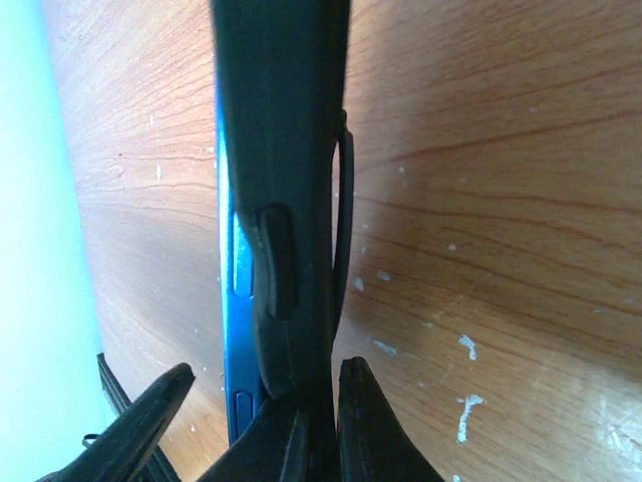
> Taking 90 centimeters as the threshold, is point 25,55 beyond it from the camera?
No.
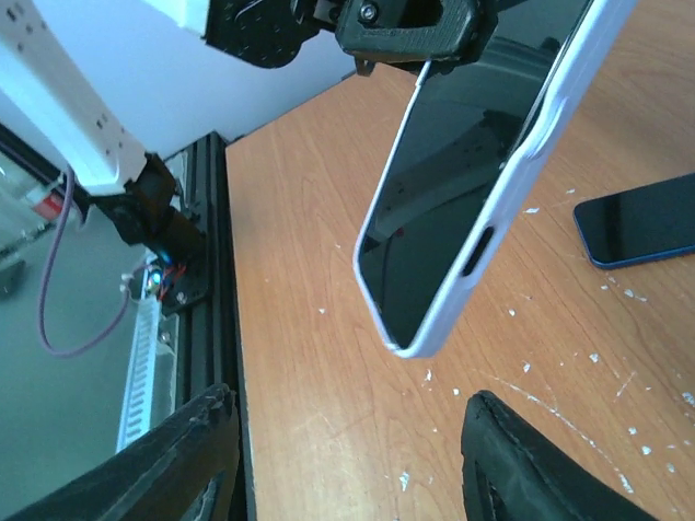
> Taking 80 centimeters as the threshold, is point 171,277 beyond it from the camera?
No.
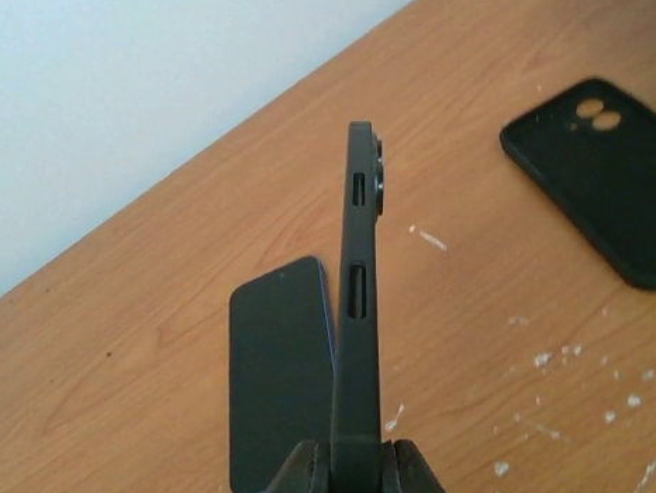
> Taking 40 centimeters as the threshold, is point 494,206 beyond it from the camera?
No.
